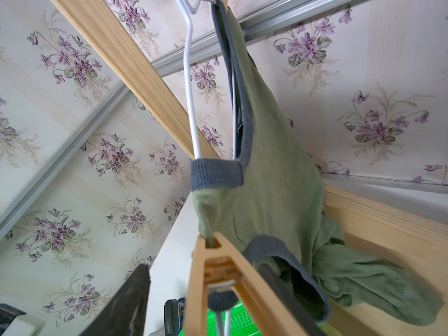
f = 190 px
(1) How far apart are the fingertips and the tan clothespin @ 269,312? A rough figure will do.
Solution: Something like 4 centimeters.
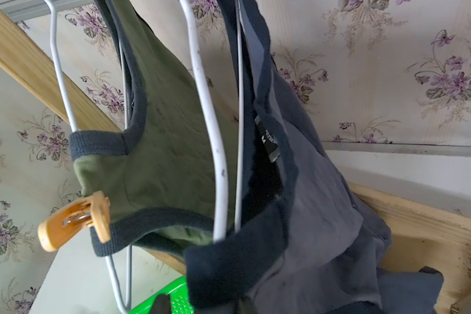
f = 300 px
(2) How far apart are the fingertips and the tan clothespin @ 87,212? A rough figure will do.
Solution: Something like 8 centimeters.
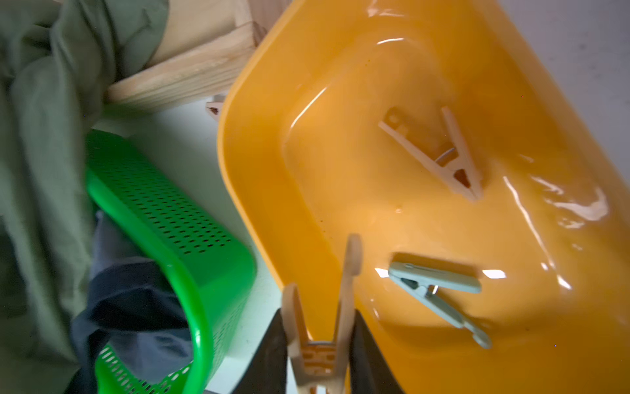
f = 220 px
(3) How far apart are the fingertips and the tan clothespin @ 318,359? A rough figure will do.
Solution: Something like 2 centimeters.
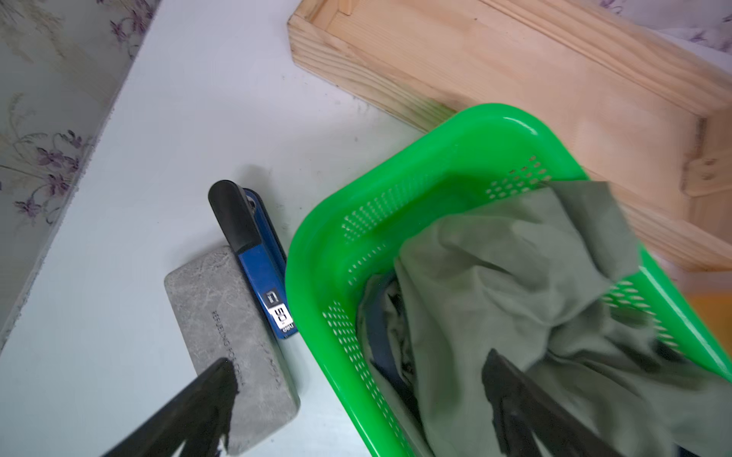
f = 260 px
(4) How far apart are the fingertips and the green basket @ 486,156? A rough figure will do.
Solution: Something like 24 centimeters.
